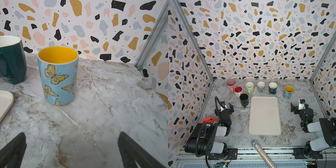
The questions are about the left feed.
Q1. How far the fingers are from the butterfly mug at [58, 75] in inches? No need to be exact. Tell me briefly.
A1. Right now, the butterfly mug at [58, 75] is 4 inches from the gripper tips.

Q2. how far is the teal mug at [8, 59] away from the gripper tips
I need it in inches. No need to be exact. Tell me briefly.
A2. Distance from the claw tips to the teal mug at [8, 59] is estimated at 9 inches.

